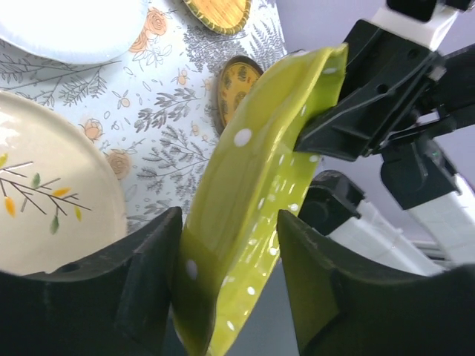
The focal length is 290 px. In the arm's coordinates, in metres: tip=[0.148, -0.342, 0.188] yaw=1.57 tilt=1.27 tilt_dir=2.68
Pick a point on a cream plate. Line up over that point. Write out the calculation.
Cream plate: pixel (63, 205)
Spot straight below the gripper: (74, 218)
Gap right in the image ≈ -0.010 m
Gap up in the image ≈ 0.010 m
Image right, in the arm's axes = (cos(yaw), sin(yaw)) = (cos(1.57), sin(1.57)) = (0.001, 1.000)
Image up, in the arm's axes = (-sin(yaw), cos(yaw)) = (-1.000, 0.001)
Move = gap right * image right + gap up * image up = -0.010 * (0.001, 1.000) + 0.010 * (-1.000, 0.001) = (-0.010, -0.010) m
New position = tip + move = (0.148, -0.342) + (-0.010, -0.010) = (0.138, -0.352) m
Distance to move = sqrt((-0.010)^2 + (-0.010)^2) = 0.014 m
Lined up before the move (within 0.02 m)? 0.014 < 0.02, so yes
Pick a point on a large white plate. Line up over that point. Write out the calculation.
Large white plate: pixel (84, 31)
Spot straight below the gripper: (74, 218)
Gap right in the image ≈ -0.019 m (measured in the arm's xy plane; from this camera angle, the point appears right of the landing spot)
Gap up in the image ≈ 0.147 m
Image right, in the arm's axes = (cos(yaw), sin(yaw)) = (cos(1.57), sin(1.57)) = (0.001, 1.000)
Image up, in the arm's axes = (-sin(yaw), cos(yaw)) = (-1.000, 0.001)
Move = gap right * image right + gap up * image up = -0.019 * (0.001, 1.000) + 0.147 * (-1.000, 0.001) = (-0.147, -0.019) m
New position = tip + move = (0.148, -0.342) + (-0.147, -0.019) = (0.001, -0.361) m
Distance to move = sqrt((-0.147)^2 + (-0.019)^2) = 0.148 m
Lined up before the move (within 0.02 m)? 0.148 >= 0.02, so no
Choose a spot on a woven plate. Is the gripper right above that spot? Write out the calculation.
Woven plate: pixel (225, 16)
Spot straight below the gripper: (74, 218)
Gap right in the image ≈ 0.168 m
Gap up in the image ≈ 0.280 m
Image right, in the arm's axes = (cos(yaw), sin(yaw)) = (cos(1.57), sin(1.57)) = (0.001, 1.000)
Image up, in the arm's axes = (-sin(yaw), cos(yaw)) = (-1.000, 0.001)
Move = gap right * image right + gap up * image up = 0.168 * (0.001, 1.000) + 0.280 * (-1.000, 0.001) = (-0.280, 0.168) m
New position = tip + move = (0.148, -0.342) + (-0.280, 0.168) = (-0.132, -0.174) m
Distance to move = sqrt((-0.280)^2 + 0.168^2) = 0.327 m
Lined up (within 0.02 m)? 0.327 >= 0.02, so no
